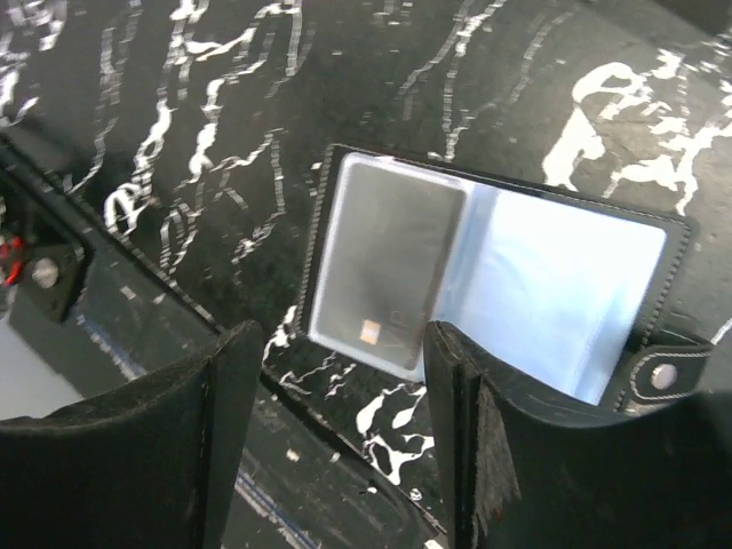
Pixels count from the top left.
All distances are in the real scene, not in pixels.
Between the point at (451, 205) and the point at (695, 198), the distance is 9.0 centimeters.
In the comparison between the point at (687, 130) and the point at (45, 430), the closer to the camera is the point at (45, 430).
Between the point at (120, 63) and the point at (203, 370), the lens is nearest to the point at (203, 370).
